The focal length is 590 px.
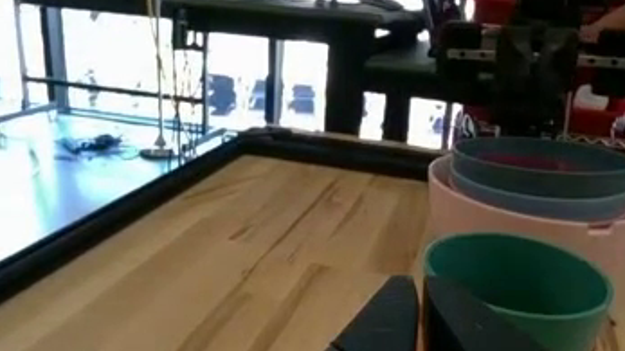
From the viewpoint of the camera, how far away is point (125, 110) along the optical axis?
3522 millimetres

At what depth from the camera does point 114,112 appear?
3.536 metres

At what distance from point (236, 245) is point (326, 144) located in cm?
33.9

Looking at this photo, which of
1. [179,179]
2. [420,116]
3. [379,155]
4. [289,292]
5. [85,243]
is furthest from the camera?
[420,116]

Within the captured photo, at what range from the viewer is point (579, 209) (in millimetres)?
407

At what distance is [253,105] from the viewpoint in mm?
3524

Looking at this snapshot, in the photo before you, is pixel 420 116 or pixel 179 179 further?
pixel 420 116

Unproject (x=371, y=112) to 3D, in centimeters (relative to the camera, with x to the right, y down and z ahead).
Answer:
(12.3, -12.8, 119.2)

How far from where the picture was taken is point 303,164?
786mm

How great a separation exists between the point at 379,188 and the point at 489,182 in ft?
0.930

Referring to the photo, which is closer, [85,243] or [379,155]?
[85,243]

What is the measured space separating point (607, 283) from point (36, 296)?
0.383 m

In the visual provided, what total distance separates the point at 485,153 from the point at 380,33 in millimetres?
733

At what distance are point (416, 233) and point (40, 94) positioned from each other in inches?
137.87

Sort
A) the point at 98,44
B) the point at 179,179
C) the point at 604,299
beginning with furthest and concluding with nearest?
the point at 98,44 → the point at 179,179 → the point at 604,299

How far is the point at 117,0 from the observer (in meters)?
3.179

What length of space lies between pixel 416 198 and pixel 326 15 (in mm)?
535

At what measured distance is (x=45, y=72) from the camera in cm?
352.9

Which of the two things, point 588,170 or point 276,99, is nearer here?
point 588,170

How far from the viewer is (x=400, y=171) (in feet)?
2.534

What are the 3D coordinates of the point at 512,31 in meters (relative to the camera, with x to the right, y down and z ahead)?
(0.184, -0.132, 0.527)

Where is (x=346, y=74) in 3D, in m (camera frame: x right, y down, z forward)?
(0.068, -0.192, 1.128)

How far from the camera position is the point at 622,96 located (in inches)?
20.71
